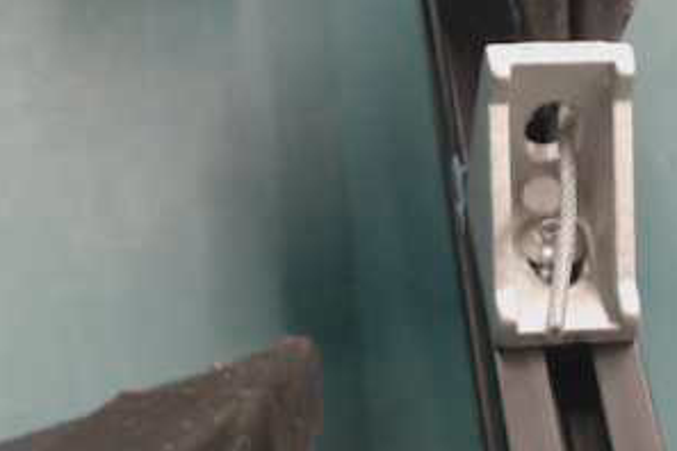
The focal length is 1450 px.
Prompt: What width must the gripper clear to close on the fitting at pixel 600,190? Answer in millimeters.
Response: Roughly 22 millimeters

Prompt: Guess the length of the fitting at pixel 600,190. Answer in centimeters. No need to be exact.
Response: Roughly 4 centimeters

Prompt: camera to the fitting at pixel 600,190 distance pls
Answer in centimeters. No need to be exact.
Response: Roughly 19 centimeters

